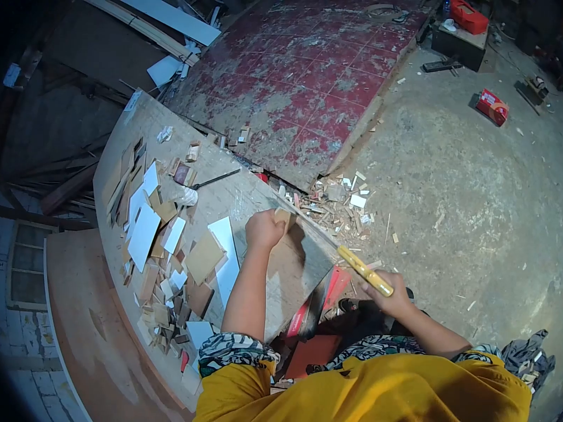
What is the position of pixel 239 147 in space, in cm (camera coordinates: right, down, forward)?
(-32.2, -48.1, 157.8)

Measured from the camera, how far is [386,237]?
1134 mm

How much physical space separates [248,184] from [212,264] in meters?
0.297

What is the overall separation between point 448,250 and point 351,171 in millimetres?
769

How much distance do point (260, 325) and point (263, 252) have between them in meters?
0.153

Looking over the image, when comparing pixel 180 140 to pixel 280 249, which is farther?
pixel 180 140

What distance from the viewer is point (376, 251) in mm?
1150

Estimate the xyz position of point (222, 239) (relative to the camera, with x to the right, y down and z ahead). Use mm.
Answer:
(-196, 93, 701)

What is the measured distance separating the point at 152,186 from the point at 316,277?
0.877 m

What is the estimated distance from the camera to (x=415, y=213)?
1071 millimetres

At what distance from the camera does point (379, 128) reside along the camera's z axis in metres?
1.235

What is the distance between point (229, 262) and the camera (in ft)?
2.202

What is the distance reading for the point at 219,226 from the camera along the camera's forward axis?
0.718m

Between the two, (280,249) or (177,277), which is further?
(177,277)

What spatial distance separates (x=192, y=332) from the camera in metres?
0.677

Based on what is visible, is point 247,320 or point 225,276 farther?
point 225,276

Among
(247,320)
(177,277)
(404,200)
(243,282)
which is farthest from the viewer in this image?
(404,200)

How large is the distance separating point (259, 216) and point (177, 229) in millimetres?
495

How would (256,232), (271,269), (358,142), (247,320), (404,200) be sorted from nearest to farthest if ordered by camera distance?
(247,320) → (256,232) → (271,269) → (404,200) → (358,142)

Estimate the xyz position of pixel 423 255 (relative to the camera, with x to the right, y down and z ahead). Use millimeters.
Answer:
(793, 248, 1012)

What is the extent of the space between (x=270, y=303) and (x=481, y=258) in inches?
47.59

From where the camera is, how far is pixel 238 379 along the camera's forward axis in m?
0.225

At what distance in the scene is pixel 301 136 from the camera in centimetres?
133.7
